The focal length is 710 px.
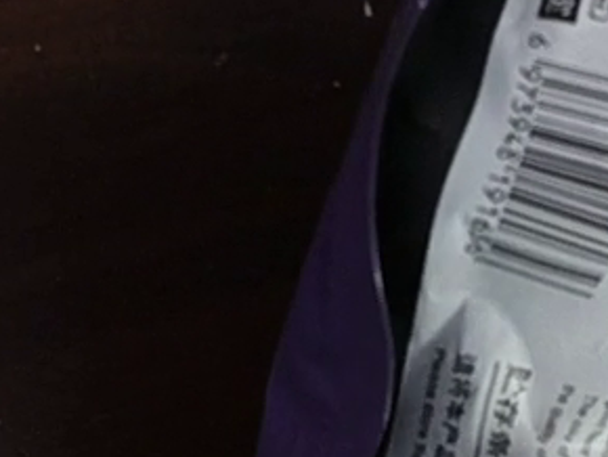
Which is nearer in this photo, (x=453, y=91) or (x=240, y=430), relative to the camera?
(x=453, y=91)

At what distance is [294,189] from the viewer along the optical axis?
0.166 m

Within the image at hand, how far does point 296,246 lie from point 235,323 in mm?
23

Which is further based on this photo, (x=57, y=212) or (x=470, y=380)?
(x=57, y=212)

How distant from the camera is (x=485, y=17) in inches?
3.35

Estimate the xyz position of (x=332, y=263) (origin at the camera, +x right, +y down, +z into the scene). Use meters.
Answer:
(0.004, 0.005, 0.095)

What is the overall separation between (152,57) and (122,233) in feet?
0.137

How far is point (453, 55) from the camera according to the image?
0.086 metres

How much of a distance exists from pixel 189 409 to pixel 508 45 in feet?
0.373

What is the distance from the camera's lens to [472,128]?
87mm

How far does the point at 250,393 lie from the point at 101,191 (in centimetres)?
5.8

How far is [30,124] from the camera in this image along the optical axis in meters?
0.157

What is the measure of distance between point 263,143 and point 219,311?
0.040 metres

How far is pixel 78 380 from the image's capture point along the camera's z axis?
0.515ft

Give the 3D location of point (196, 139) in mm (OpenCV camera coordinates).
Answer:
(-25, -21, 163)

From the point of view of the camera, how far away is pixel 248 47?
0.166 metres

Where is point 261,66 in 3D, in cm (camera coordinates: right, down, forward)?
(-1.1, -3.9, 16.6)

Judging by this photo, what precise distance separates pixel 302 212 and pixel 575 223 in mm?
89

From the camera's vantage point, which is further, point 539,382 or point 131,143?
point 131,143

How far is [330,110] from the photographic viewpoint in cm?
16.9

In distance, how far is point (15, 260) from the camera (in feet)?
0.511
